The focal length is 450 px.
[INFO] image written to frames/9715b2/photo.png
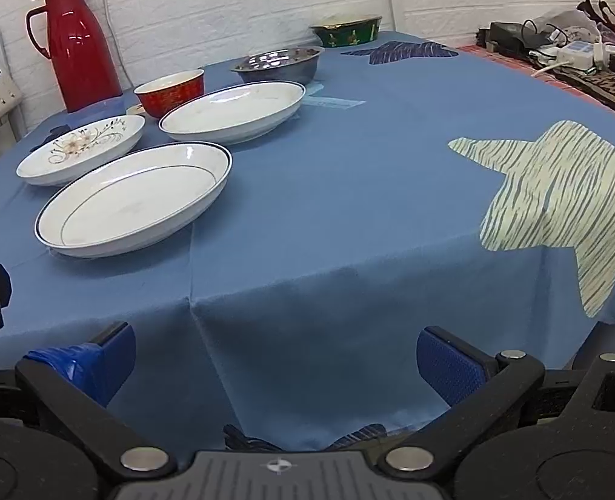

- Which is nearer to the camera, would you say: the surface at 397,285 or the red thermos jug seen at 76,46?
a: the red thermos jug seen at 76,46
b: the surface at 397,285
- b
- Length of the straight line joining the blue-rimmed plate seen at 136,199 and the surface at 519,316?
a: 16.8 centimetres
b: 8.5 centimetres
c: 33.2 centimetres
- c
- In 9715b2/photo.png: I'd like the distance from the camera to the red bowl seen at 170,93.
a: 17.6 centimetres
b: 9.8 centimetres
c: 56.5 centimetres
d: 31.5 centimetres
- c
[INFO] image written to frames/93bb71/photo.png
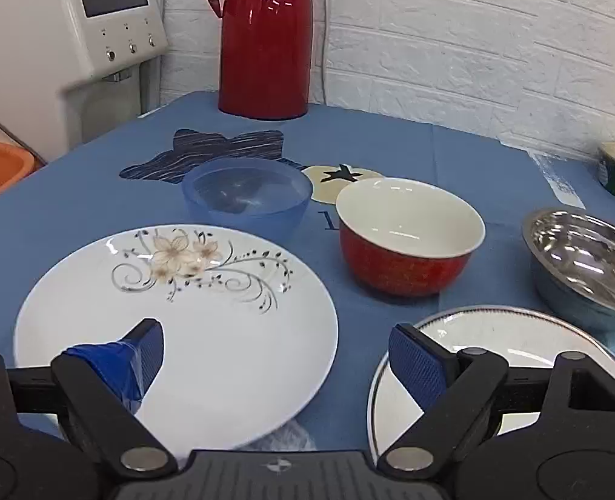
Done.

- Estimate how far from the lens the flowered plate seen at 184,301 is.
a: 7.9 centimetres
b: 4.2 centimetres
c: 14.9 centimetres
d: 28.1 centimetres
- d
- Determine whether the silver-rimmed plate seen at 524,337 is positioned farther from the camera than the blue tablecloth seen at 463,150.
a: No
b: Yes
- a
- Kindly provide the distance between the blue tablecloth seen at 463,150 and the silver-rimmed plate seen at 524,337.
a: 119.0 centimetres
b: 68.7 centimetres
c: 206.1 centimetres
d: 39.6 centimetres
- d
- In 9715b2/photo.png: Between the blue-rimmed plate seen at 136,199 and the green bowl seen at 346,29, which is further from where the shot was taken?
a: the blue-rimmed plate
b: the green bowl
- b
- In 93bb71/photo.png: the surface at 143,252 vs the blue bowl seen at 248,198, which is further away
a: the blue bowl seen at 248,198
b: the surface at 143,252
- a
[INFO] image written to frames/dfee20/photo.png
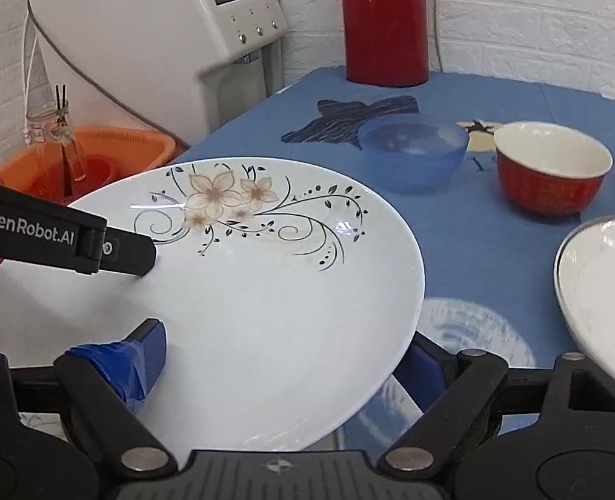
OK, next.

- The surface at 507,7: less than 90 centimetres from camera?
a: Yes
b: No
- a
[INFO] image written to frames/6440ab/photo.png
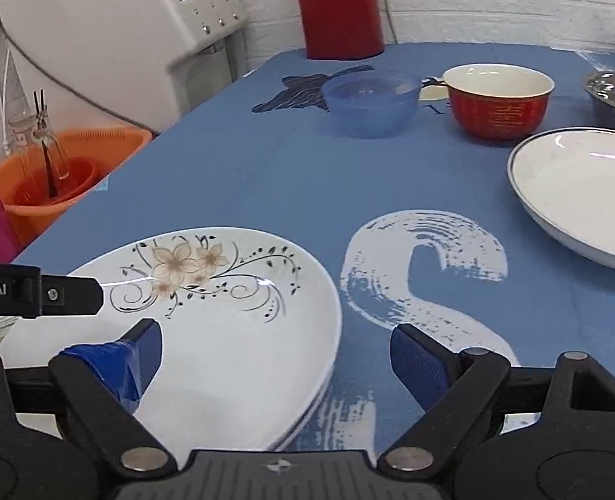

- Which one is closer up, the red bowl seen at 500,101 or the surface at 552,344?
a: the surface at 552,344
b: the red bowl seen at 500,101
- a
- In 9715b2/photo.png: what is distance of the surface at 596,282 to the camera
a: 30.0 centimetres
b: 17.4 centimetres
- a
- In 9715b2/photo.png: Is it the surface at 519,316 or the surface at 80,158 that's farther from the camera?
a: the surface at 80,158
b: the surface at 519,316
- a
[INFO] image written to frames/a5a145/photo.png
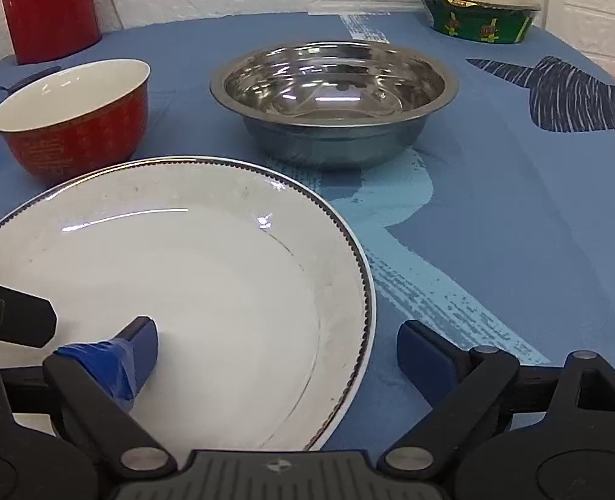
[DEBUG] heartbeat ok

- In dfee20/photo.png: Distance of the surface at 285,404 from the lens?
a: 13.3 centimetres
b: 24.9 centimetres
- a
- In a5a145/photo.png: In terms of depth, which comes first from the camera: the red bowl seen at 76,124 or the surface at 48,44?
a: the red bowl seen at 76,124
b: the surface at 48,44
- a
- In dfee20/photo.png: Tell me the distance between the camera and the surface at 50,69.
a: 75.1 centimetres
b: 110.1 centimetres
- a
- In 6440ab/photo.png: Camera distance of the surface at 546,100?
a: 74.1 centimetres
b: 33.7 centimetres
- b
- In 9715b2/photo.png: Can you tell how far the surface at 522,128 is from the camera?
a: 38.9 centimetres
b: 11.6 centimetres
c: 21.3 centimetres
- a
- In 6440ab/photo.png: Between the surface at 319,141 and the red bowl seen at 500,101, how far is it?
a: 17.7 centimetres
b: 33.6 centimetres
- a
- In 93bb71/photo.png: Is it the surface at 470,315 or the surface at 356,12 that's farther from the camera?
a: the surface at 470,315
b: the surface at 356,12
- b
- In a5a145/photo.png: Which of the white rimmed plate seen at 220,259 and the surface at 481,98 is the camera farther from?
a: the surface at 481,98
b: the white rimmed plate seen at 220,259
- a
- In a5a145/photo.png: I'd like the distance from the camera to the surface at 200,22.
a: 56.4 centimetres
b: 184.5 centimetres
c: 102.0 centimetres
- a
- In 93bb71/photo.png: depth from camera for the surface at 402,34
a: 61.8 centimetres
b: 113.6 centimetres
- a
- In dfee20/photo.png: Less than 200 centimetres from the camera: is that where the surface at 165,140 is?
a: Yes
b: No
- a
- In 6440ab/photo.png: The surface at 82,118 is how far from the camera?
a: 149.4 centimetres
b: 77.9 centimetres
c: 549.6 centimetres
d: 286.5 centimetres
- b
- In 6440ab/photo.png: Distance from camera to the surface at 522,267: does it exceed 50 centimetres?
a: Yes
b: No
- b
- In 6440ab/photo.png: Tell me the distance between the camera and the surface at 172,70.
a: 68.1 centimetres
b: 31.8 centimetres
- a
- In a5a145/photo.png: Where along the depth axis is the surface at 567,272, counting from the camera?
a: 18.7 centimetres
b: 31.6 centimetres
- a
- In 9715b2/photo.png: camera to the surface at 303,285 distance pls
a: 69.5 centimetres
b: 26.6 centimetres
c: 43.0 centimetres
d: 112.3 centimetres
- b
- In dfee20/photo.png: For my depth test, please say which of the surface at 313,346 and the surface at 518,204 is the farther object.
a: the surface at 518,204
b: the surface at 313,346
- a
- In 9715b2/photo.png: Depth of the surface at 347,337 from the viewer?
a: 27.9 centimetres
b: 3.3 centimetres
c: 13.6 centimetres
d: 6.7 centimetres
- a
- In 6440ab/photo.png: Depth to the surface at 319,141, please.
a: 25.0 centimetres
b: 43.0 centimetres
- b
